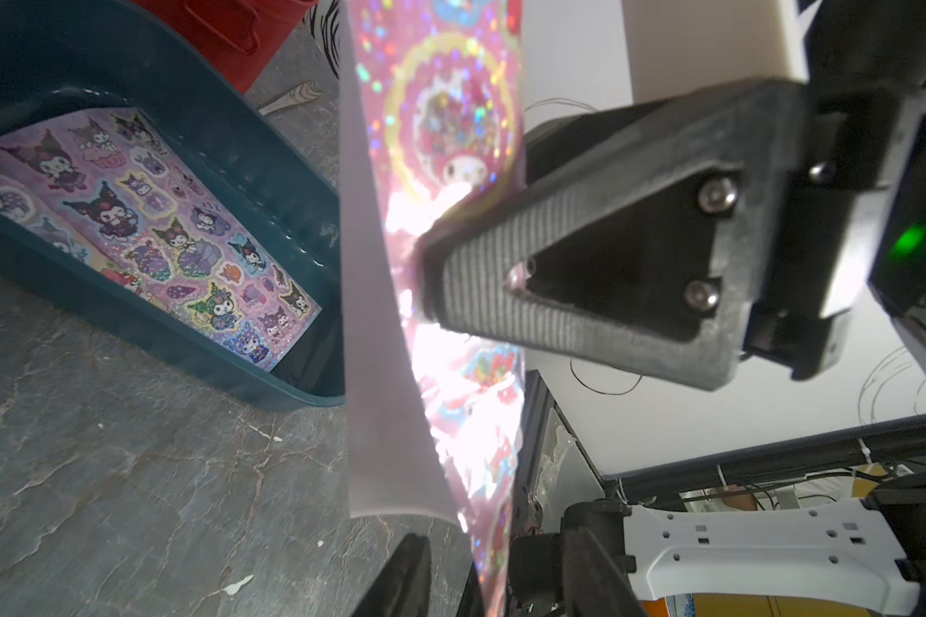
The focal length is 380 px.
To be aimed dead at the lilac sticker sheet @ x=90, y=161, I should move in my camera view up.
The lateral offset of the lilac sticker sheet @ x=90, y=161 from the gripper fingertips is 24.2 centimeters left.
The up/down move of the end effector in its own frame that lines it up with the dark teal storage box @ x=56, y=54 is 12.5 centimeters up.
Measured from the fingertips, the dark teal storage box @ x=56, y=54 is 33.5 centimeters away.
